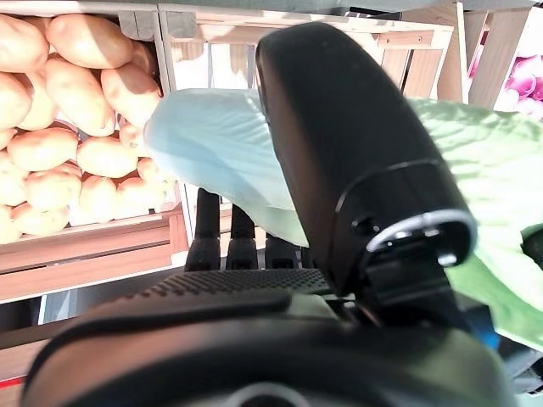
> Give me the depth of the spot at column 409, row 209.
Estimated at 48 mm.
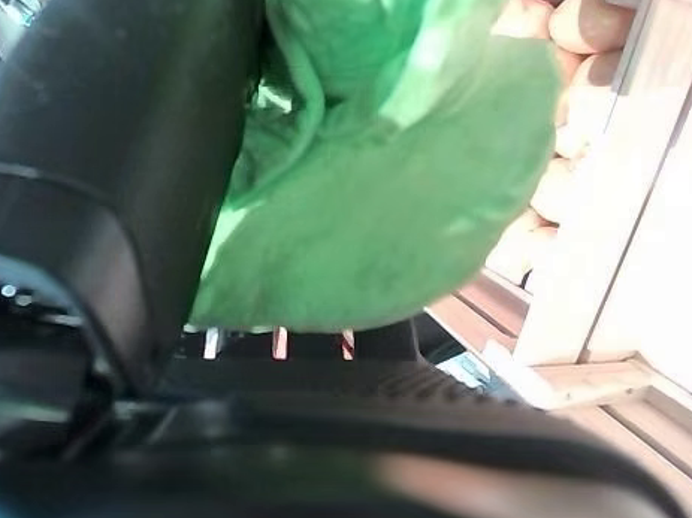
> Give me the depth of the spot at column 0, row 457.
Estimated at 47 mm.
